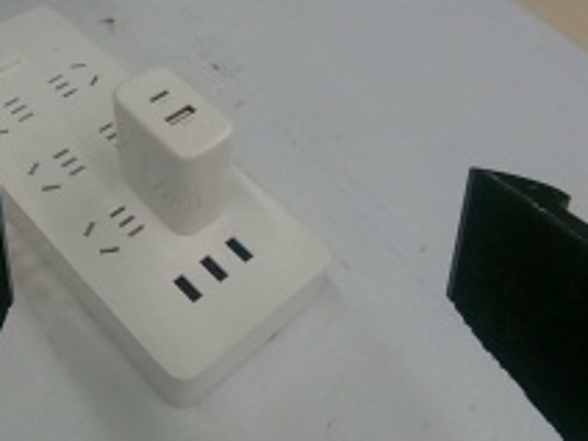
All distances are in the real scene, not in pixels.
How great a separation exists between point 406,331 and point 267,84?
6.26 inches

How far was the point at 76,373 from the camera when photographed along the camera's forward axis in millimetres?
232

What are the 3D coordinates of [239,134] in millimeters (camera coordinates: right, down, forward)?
(-30, -45, 322)

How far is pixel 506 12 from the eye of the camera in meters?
0.422

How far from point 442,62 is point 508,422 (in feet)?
0.706

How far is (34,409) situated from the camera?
0.722 ft

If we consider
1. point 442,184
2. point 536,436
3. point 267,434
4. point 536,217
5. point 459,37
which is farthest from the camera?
point 459,37

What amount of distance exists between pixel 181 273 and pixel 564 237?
165mm

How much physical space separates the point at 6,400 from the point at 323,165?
0.619 ft

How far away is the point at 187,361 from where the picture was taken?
0.214 m

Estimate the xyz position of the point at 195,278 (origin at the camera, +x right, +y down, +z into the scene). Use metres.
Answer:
(-0.039, 0.023, 0.234)

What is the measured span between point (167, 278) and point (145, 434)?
61mm

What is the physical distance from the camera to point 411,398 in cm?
25.5

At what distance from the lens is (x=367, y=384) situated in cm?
25.4

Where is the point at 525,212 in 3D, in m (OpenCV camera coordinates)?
(0.034, -0.001, 0.100)

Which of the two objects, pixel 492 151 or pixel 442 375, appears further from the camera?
pixel 492 151

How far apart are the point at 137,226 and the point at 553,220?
0.179 meters

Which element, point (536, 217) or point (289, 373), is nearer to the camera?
point (536, 217)

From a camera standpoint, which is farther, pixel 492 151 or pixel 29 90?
pixel 492 151

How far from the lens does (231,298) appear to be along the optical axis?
0.232 metres

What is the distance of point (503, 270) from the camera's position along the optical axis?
0.105 metres

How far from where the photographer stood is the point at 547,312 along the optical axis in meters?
0.096

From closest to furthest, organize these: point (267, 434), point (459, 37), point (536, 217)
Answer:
1. point (536, 217)
2. point (267, 434)
3. point (459, 37)
